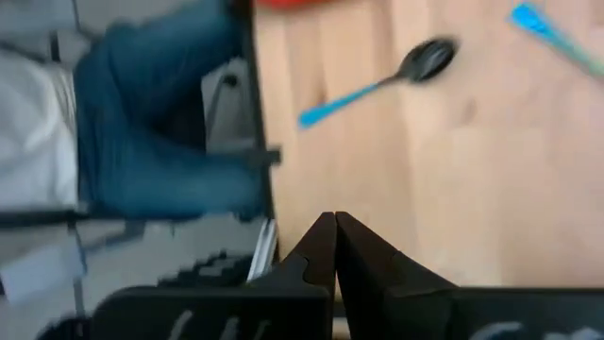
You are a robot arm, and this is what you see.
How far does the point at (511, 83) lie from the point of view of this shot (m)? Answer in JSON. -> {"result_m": 0.328}
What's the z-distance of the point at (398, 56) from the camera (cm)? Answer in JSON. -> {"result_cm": 36.3}
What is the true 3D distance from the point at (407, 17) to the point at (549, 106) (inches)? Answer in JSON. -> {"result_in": 7.1}
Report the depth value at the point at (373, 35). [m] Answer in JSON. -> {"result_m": 0.371}
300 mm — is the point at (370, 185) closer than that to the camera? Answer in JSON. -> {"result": false}
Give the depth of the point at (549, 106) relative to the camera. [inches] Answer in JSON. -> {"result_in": 12.5}
